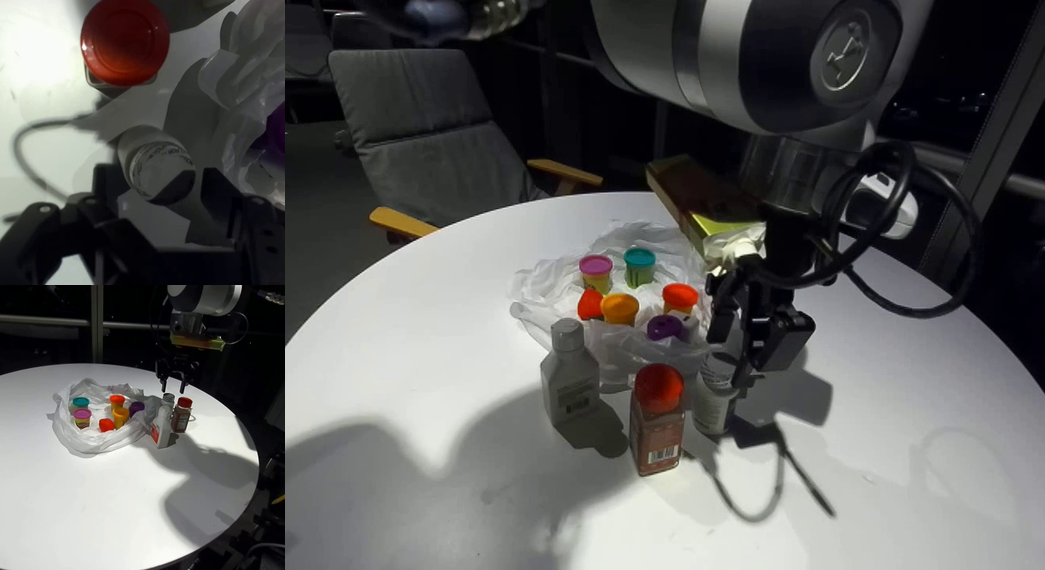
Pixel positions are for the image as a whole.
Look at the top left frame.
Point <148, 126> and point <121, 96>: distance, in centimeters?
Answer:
about 3.6 cm
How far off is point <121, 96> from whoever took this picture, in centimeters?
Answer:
about 25.0 cm
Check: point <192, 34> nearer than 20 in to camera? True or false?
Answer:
true
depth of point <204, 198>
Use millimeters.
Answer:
about 172 mm
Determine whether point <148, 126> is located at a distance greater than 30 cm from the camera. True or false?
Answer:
false
